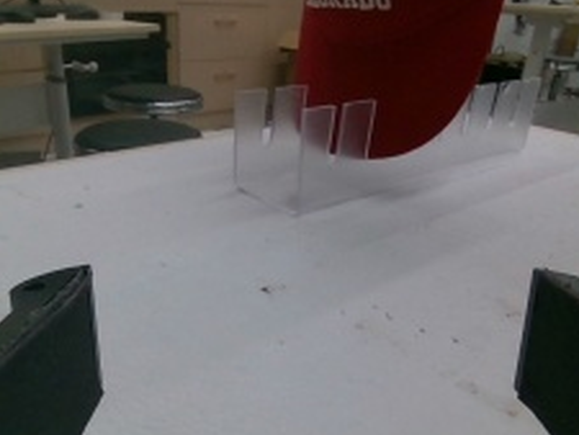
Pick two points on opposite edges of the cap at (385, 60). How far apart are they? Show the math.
Real span ≈ 12.4 cm
Opposite edges: (299, 60), (482, 60)
Apparent span = 482 - 299 = 183 px
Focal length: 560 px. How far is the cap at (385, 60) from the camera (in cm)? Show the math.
Distance = focal length * real span / apparent span = 560 * 12.4 / 183 = 37.9 cm
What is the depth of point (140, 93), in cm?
175.2
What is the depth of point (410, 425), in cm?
19.2
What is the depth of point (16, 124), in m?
1.909
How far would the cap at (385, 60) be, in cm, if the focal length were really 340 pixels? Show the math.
Distance = focal length * real span / apparent span = 340 * 12.4 / 183 = 23.0 cm
